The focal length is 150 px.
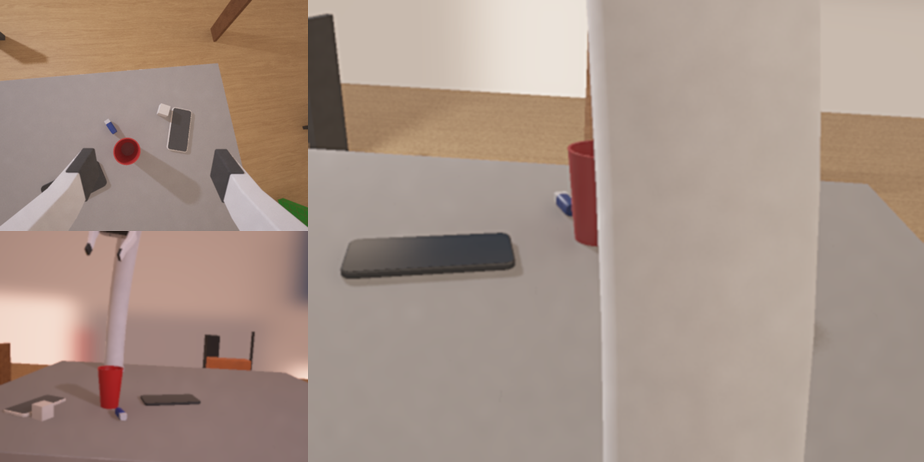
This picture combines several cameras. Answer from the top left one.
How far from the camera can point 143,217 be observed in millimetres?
434

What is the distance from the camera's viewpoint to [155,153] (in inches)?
18.48

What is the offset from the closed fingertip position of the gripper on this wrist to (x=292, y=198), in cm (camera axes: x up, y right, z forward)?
(-72.6, 126.9, 126.4)

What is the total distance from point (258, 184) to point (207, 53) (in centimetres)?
130.4

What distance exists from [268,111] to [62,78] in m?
1.746

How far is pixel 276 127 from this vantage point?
145.7 cm

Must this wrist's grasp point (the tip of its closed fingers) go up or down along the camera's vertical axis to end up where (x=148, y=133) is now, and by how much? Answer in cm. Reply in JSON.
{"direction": "down", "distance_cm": 2.5}

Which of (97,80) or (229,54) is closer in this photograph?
(97,80)

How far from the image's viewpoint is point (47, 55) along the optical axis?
1235mm

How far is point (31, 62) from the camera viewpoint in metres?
1.205

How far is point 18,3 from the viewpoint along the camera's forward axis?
4.155ft

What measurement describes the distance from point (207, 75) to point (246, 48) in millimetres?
1388

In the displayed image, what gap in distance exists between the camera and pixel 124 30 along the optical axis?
1.377 m

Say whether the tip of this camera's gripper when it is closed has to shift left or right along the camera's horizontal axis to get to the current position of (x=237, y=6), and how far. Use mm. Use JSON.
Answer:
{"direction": "right", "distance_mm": 651}

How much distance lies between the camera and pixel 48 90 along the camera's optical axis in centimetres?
45.1

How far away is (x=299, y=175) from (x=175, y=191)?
1.660m

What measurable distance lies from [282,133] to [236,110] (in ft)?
1.684

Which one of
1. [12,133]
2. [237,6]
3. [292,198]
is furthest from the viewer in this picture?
[292,198]

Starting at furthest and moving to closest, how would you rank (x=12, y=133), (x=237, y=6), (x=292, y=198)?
1. (x=292, y=198)
2. (x=237, y=6)
3. (x=12, y=133)

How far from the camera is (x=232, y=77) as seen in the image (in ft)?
4.841

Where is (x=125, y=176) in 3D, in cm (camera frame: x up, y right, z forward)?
(-18.2, -8.7, 44.5)

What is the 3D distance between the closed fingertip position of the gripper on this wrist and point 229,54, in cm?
173.3

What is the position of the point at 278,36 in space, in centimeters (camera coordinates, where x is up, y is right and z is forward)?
(88.2, 138.5, 165.3)

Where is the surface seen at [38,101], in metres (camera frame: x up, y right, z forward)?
(0.041, -0.343, 0.442)

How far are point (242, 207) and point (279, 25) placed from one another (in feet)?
7.798

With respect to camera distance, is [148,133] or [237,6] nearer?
[148,133]

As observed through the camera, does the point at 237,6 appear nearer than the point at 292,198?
Yes
